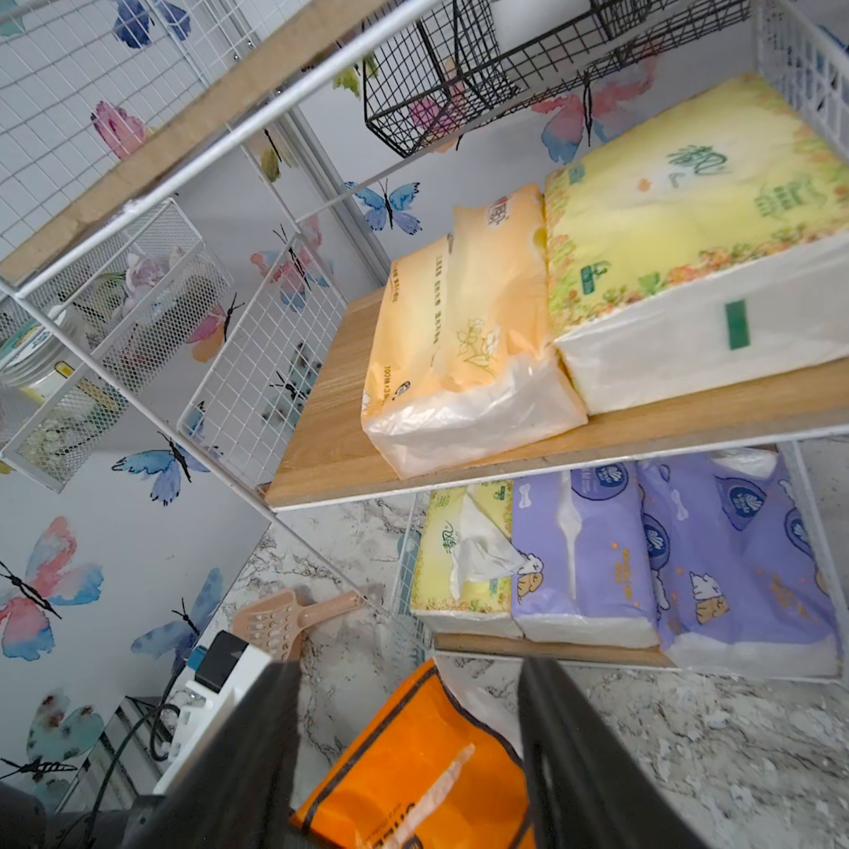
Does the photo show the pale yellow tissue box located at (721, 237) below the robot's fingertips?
No.
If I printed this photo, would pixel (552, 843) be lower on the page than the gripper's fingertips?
Yes.
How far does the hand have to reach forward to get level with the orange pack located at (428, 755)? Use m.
0.079 m forward.
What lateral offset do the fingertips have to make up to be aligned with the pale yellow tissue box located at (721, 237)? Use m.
Close to 0.102 m to the right.
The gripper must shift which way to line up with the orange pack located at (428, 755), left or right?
right
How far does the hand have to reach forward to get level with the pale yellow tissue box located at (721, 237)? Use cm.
The pale yellow tissue box located at (721, 237) is 9.8 cm ahead.
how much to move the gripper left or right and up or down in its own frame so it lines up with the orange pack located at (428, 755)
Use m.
In the tool frame, pointing the fingers straight at the orange pack located at (428, 755) calls for a shift of 0.014 m to the right and 0.155 m down.
